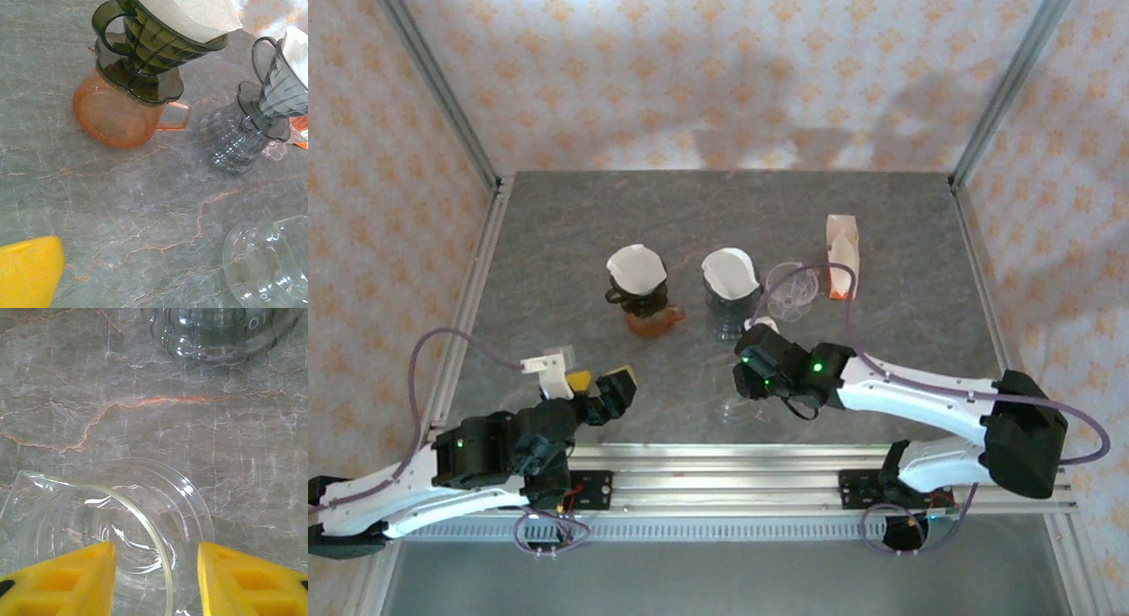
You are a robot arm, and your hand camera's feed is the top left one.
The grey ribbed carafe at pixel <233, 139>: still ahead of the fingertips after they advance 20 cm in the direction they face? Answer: yes
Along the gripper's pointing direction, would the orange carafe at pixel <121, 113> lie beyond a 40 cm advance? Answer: no
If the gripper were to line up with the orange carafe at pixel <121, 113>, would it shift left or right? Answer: left
